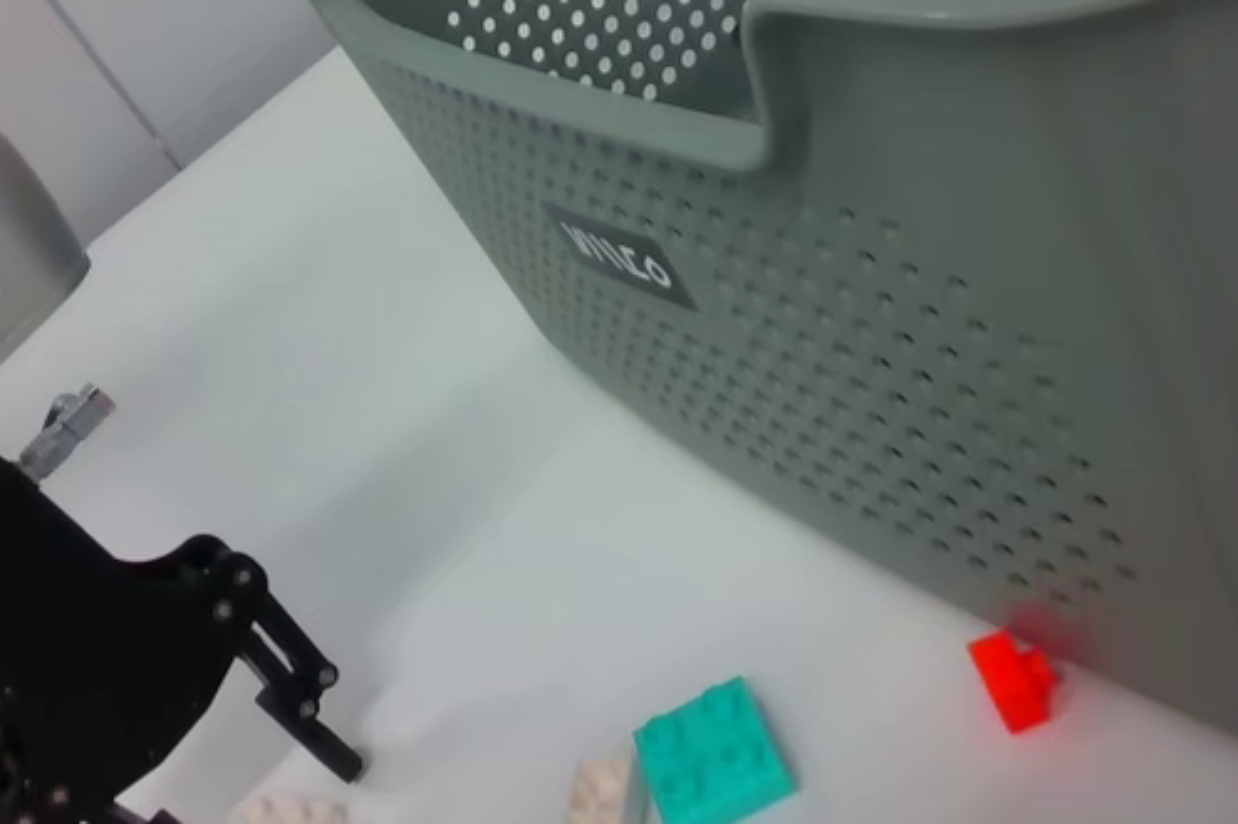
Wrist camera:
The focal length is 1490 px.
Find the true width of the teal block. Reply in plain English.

1.2 inches

